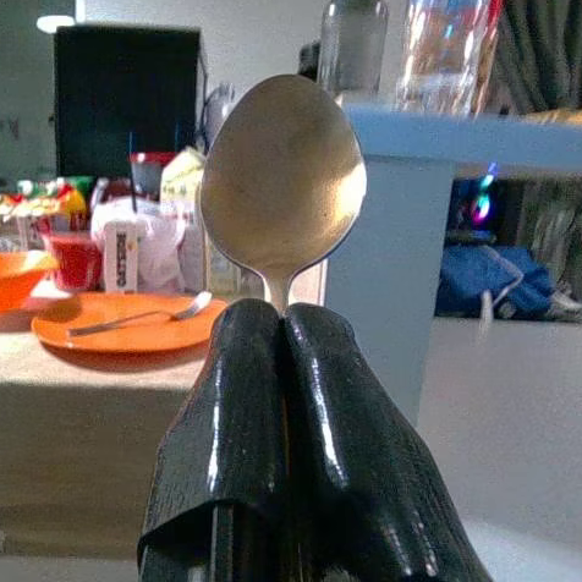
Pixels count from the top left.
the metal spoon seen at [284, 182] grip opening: 4.6cm.
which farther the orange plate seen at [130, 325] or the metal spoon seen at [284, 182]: The orange plate.
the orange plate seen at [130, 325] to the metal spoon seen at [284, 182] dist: 46.4cm.
